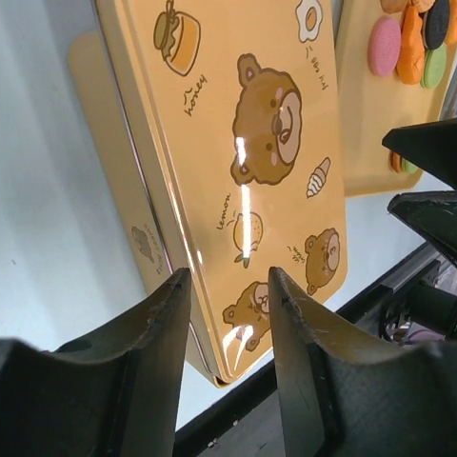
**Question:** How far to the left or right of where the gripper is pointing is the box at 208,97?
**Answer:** Left by 0.7 cm

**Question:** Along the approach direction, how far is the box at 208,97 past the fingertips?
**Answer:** About 4.8 cm

